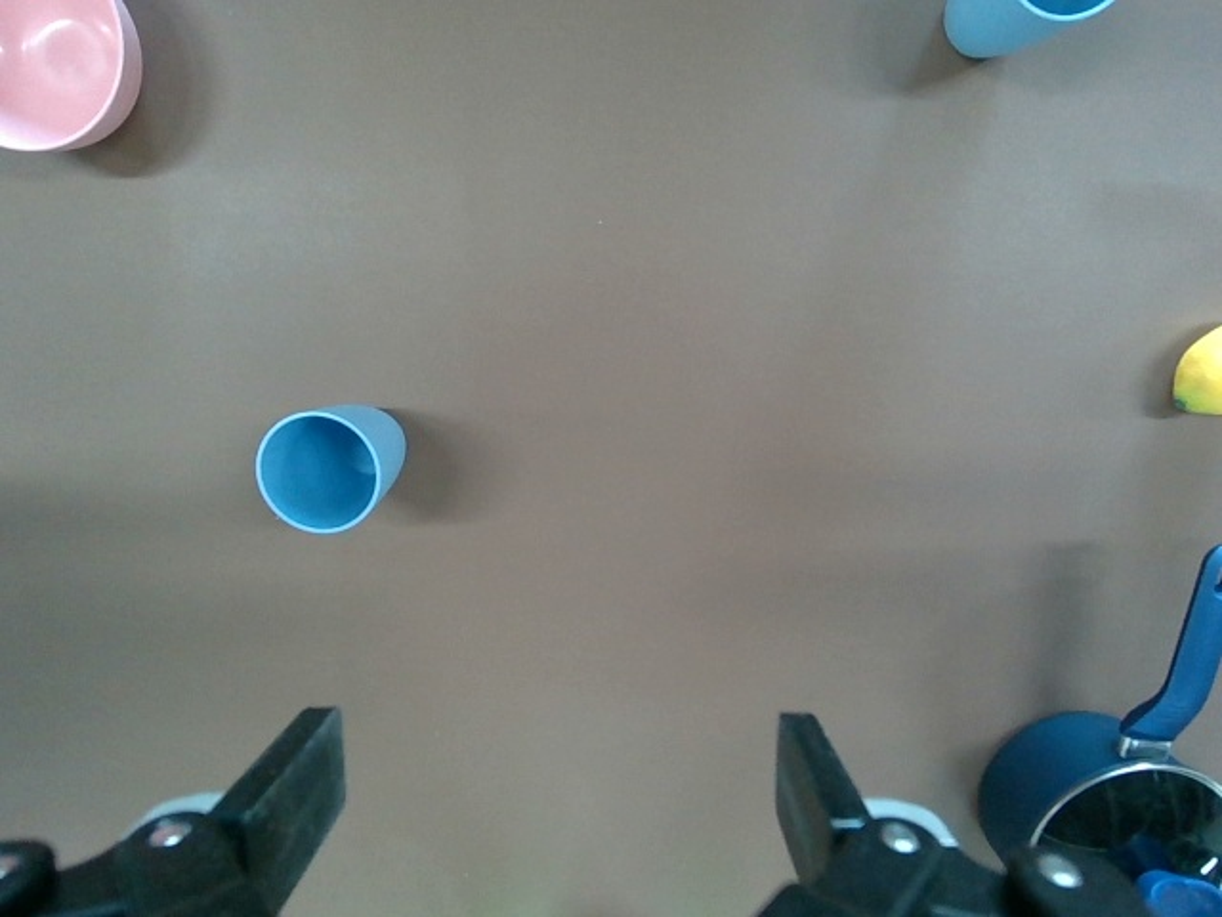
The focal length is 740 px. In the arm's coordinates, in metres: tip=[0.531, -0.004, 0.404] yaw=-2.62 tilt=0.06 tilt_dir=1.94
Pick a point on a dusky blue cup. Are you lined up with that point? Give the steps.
Dusky blue cup: pixel (329, 463)
Spot straight below the gripper: (600, 446)
Error right in the image ≈ -0.196 m
Error up in the image ≈ -0.005 m
Image right, in the arm's axes = (cos(yaw), sin(yaw)) = (cos(-2.62), sin(-2.62)) = (-0.867, -0.498)
Image up, in the arm's axes = (-sin(yaw), cos(yaw)) = (0.498, -0.867)
Move = error right · image right + error up · image up = -0.196 · (-0.867, -0.498) + (-0.005) · (0.498, -0.867) = (0.167, 0.102) m
New position = tip + move = (0.531, -0.004) + (0.167, 0.102) = (0.698, 0.098) m
Distance to move = √(0.167² + 0.102²) = 0.196 m
Lined up (within 0.02 m)? 0.196 ≥ 0.02, so no
